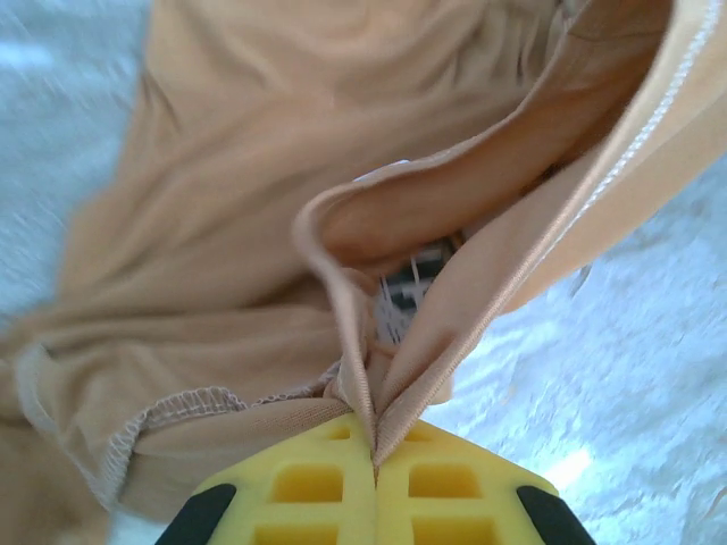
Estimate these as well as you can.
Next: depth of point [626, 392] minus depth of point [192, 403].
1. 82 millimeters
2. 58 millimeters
2

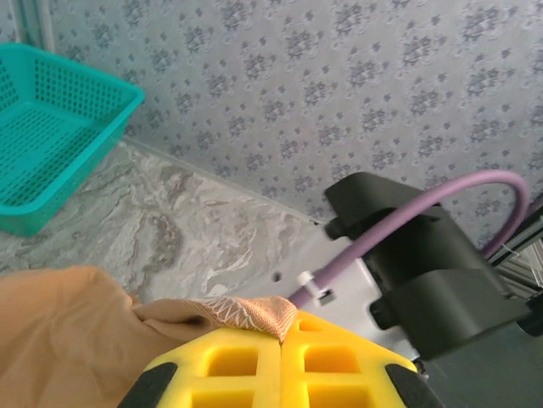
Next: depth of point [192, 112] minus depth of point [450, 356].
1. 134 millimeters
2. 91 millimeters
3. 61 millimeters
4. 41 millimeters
2

